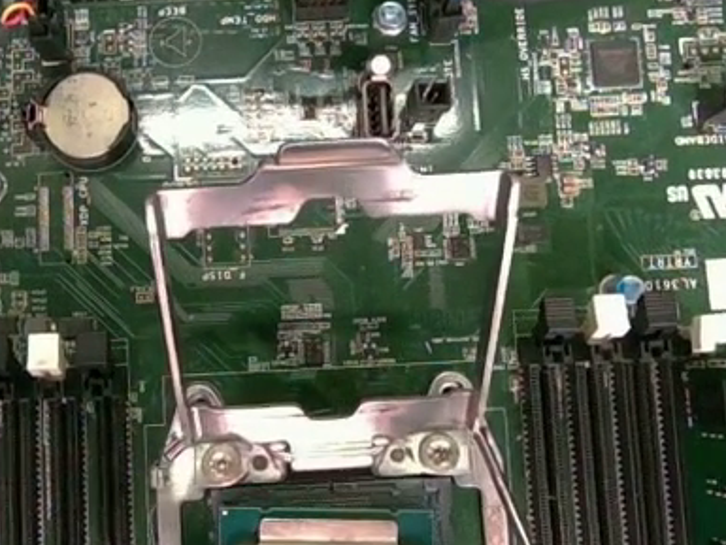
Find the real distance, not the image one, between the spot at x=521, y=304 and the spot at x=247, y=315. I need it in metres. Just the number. 0.061
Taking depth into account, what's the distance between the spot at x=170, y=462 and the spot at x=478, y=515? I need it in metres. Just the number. 0.067
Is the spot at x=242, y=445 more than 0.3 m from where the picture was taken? Nope
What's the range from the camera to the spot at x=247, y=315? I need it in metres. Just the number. 0.166
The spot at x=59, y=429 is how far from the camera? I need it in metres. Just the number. 0.154
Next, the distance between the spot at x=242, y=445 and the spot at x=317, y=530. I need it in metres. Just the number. 0.023
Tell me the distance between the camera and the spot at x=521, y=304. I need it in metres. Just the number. 0.173
